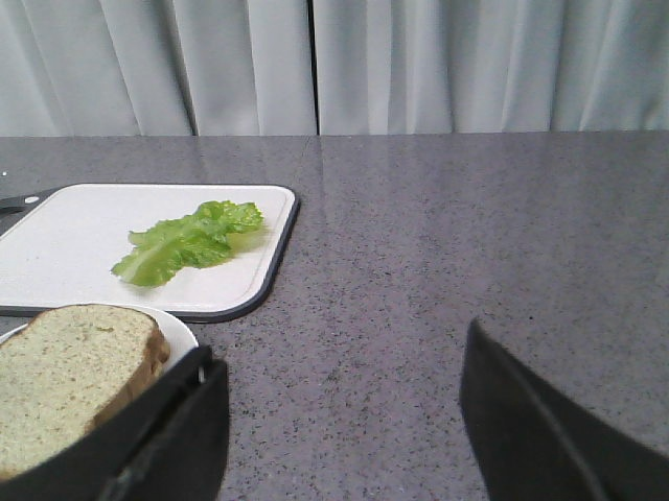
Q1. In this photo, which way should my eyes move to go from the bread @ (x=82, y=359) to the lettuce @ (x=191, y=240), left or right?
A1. right

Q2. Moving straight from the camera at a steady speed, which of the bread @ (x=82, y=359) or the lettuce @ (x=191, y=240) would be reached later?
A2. the lettuce

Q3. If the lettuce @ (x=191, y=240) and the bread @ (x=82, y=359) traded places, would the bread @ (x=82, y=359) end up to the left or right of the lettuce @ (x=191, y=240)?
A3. right

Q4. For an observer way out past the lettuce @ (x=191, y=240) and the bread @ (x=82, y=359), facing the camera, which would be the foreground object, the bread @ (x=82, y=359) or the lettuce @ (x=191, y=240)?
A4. the lettuce

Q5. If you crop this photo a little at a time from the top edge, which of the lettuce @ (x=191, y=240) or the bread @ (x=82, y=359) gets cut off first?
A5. the lettuce

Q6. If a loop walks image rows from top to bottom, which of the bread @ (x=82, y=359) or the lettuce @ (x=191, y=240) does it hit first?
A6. the lettuce

